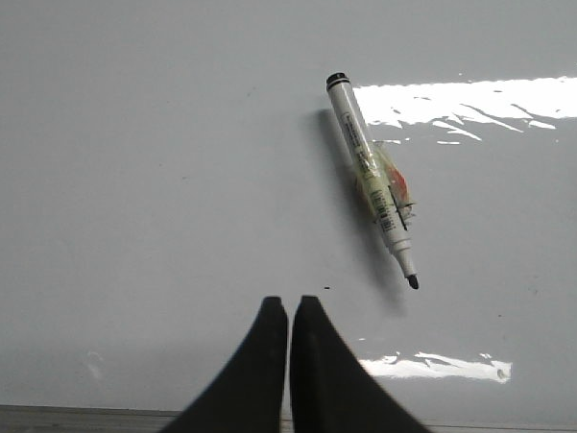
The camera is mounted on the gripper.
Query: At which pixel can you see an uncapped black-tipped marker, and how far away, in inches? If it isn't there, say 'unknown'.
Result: (369, 177), 10.5 inches
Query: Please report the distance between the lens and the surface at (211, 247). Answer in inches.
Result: 11.1 inches
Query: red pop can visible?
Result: no
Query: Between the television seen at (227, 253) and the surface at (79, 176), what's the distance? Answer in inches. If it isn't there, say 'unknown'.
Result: unknown
